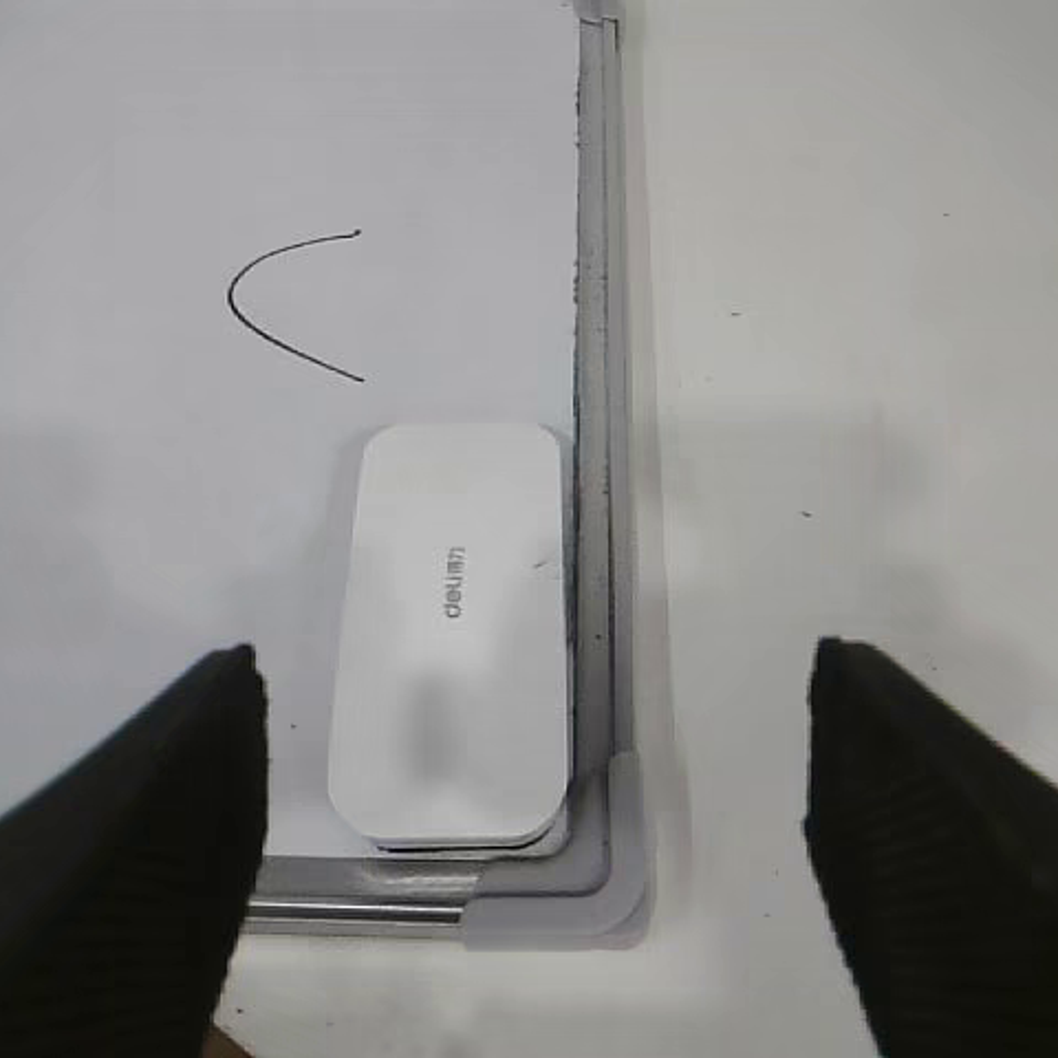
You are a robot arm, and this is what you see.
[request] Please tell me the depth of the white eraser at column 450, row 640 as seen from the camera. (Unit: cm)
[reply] Its depth is about 27.9 cm.
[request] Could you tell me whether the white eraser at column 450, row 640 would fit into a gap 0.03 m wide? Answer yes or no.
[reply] No.
